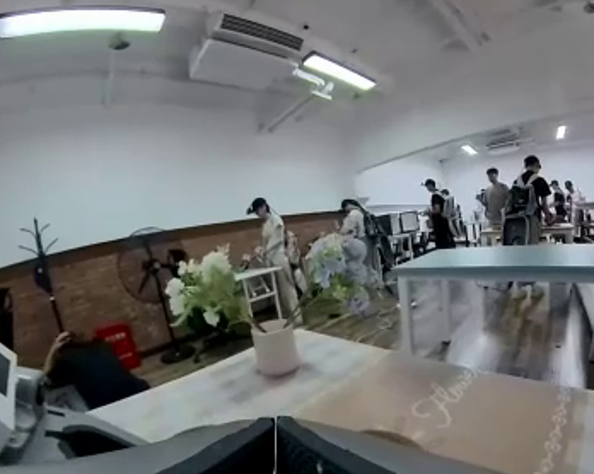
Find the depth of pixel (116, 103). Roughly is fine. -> The depth is 2.6 m.
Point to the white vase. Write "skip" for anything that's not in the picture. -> (275, 345)
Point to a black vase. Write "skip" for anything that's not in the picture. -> skip
